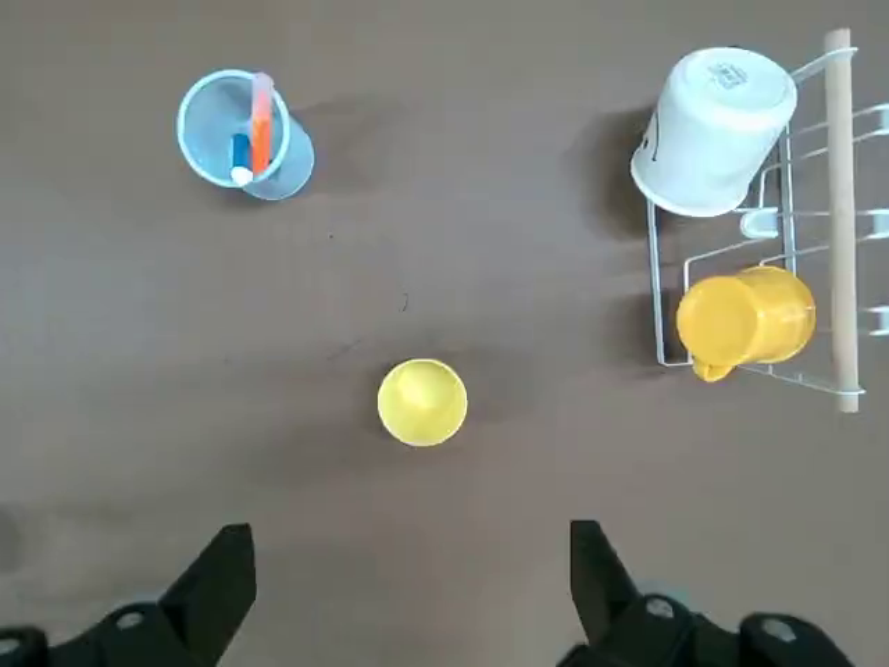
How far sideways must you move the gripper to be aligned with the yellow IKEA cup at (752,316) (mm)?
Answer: right by 218
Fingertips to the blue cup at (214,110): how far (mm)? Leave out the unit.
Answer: 423
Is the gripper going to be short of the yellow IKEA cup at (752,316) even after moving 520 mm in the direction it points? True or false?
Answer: false
